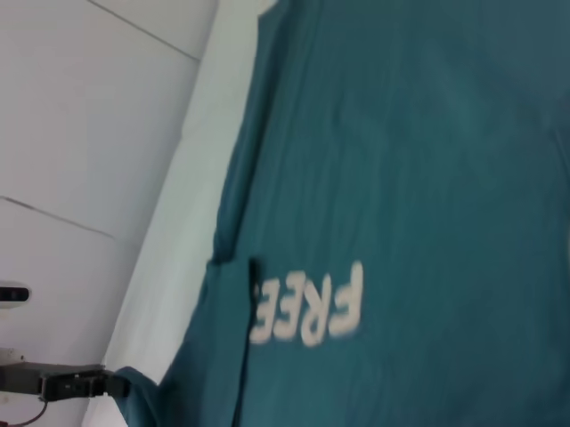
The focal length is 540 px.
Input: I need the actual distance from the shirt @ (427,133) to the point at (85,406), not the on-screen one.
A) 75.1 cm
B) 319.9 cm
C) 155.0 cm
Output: A
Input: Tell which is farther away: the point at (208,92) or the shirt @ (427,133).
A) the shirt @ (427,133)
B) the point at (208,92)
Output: B
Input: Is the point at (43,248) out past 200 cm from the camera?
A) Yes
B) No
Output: B
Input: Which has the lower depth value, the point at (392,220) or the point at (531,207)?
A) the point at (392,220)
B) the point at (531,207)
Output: B
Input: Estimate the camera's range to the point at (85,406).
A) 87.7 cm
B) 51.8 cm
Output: A
